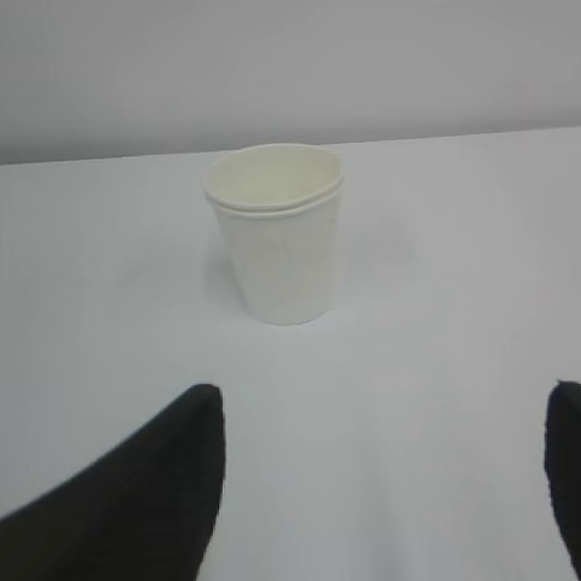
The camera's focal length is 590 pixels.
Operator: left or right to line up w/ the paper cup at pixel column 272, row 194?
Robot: Left.
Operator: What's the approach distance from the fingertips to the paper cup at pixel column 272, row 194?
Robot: 24 cm.
